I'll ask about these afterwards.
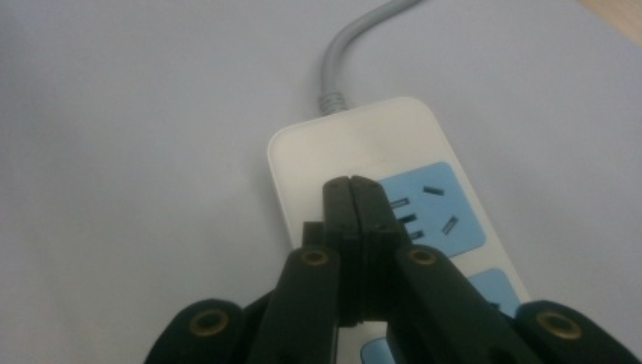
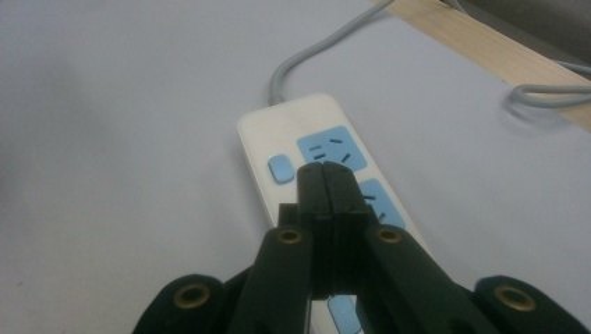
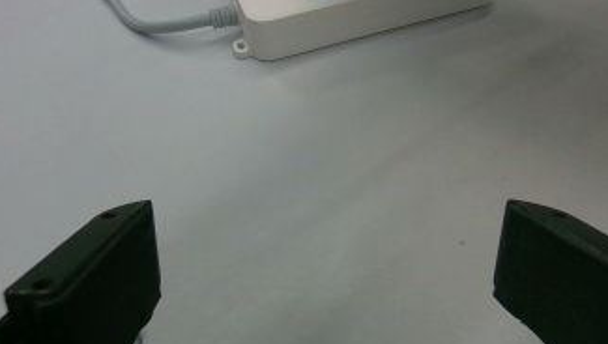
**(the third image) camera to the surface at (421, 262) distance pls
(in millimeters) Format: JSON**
{"result_mm": 168}

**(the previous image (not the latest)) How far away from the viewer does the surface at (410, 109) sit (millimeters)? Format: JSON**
{"result_mm": 245}

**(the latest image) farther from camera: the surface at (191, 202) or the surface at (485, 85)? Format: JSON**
{"result": "surface at (485, 85)"}

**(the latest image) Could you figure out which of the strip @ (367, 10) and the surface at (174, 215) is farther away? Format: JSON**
{"result": "strip @ (367, 10)"}

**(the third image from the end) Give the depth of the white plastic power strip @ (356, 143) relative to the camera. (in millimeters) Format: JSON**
{"result_mm": 129}

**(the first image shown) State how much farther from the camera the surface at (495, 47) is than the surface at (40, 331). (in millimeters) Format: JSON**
{"result_mm": 61}

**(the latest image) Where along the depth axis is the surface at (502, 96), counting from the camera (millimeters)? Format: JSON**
{"result_mm": 226}

